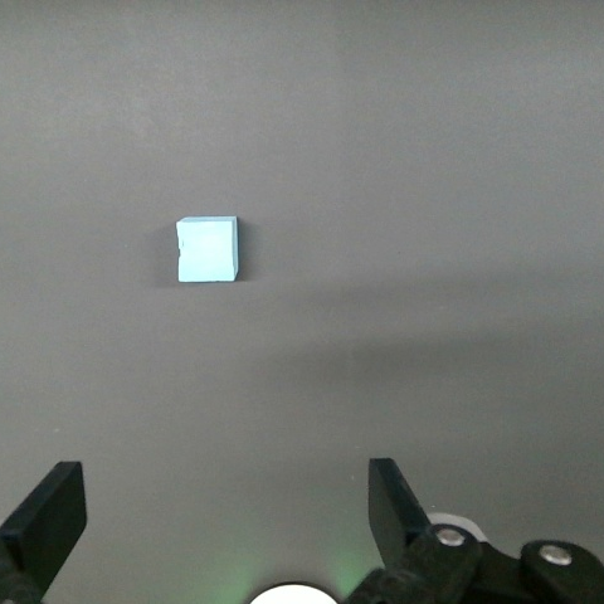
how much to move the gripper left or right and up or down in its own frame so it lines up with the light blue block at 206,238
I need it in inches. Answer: left by 1.8 inches, then up by 4.1 inches
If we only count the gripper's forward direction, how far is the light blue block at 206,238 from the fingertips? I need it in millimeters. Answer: 351 millimeters
